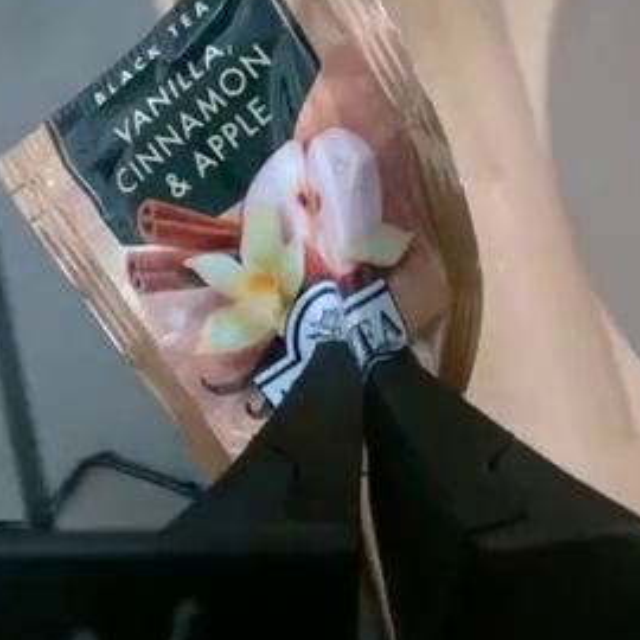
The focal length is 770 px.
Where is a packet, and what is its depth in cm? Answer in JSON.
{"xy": [235, 186], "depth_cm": 11.3}
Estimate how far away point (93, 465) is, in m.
1.477
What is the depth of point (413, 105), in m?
0.110
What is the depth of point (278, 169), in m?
0.112
